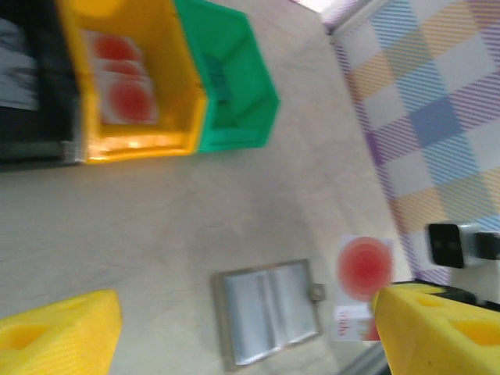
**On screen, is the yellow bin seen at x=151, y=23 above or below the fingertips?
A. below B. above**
B

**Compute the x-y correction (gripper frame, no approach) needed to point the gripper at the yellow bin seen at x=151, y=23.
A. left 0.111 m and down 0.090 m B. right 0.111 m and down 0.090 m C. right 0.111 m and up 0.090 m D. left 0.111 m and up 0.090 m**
D

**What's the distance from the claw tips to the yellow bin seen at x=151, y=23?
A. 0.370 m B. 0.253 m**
A

